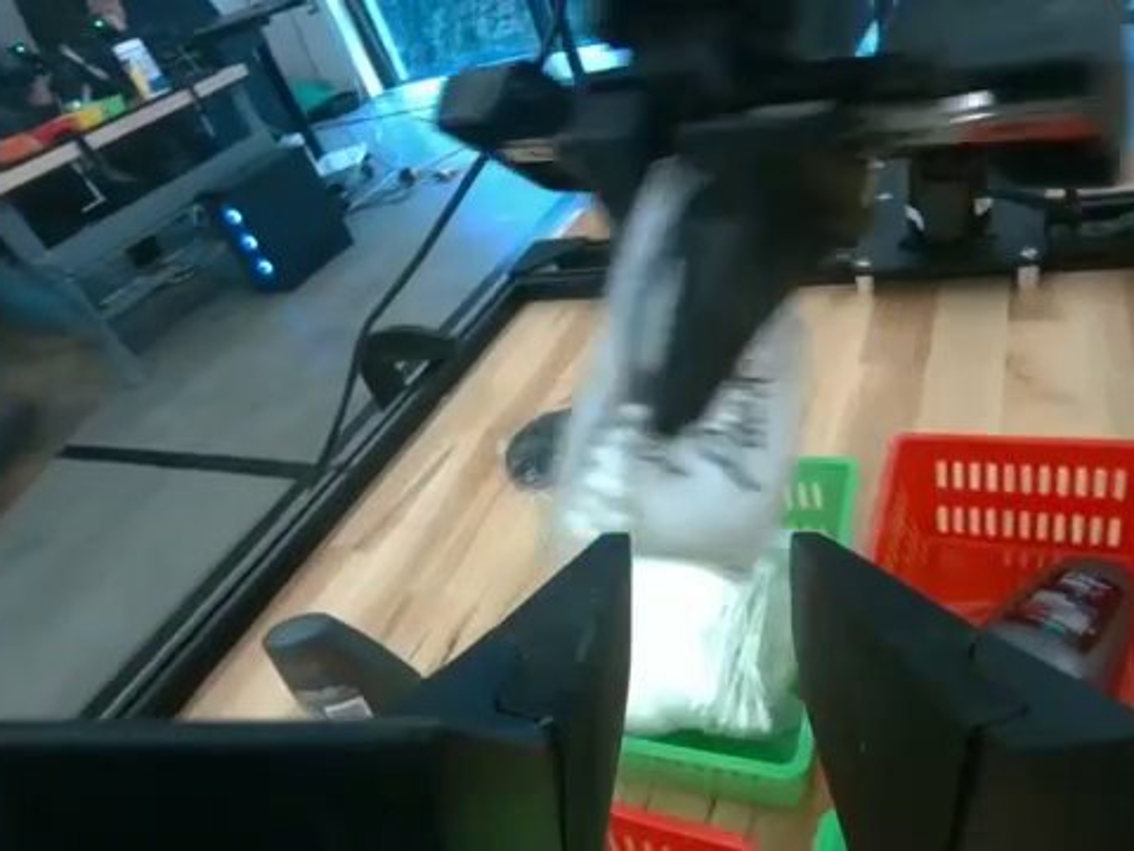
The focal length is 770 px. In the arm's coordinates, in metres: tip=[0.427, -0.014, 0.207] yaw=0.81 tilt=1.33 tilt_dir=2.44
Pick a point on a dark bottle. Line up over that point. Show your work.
Dark bottle: at (1066, 608)
Going straight down, the gripper lands: below the image
Offset right in the image ~ 0.103 m
Offset up in the image ~ 0.117 m
Image right, in the arm's axes = (cos(yaw), sin(yaw)) = (cos(0.81), sin(0.81)) = (0.689, 0.724)
Image up, in the arm's axes = (-sin(yaw), cos(yaw)) = (-0.724, 0.689)
Move = offset right * image right + offset up * image up = 0.103 * (0.689, 0.724) + 0.117 * (-0.724, 0.689) = (-0.014, 0.155) m
New position = tip + move = (0.427, -0.014) + (-0.014, 0.155) = (0.413, 0.141) m
Distance to move = sqrt((-0.014)**2 + 0.155**2) = 0.156 m
Lined up before the move (within 0.02 m)? 0.156 >= 0.02, so no
